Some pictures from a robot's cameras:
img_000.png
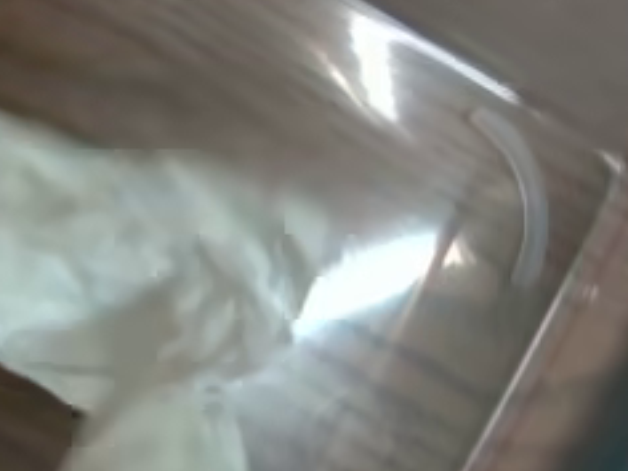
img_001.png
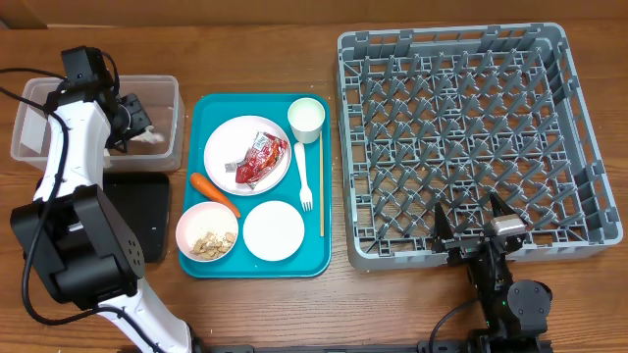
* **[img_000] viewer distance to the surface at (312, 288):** 7.4 inches
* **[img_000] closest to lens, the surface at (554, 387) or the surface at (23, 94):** the surface at (23, 94)
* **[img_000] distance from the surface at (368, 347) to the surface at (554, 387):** 1.7 inches
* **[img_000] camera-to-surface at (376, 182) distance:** 7.5 inches
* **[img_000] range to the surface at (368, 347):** 7.5 inches
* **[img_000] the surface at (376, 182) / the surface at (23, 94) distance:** 3.0 inches
